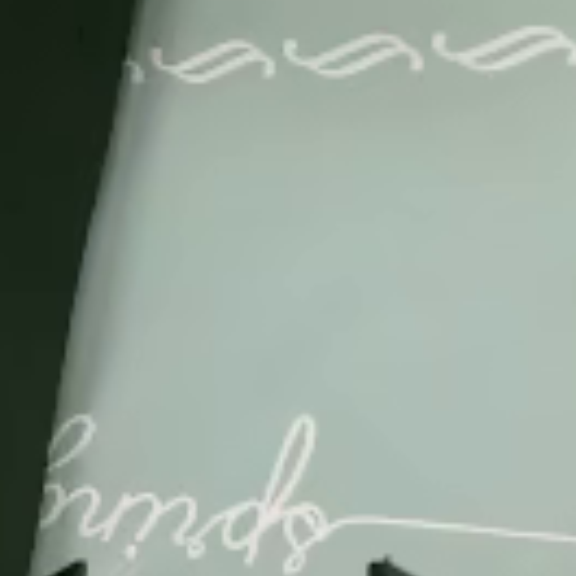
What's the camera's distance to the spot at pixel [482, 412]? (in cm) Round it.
About 25 centimeters from the camera.

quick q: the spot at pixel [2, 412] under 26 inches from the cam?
Yes

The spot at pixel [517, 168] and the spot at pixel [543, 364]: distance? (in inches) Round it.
About 2 inches, straight-line.

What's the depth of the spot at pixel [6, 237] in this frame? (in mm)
Approximately 279 millimeters.

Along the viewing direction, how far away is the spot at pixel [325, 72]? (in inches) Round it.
It's about 10 inches away.

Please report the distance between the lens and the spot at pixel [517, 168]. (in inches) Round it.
About 9 inches from the camera.

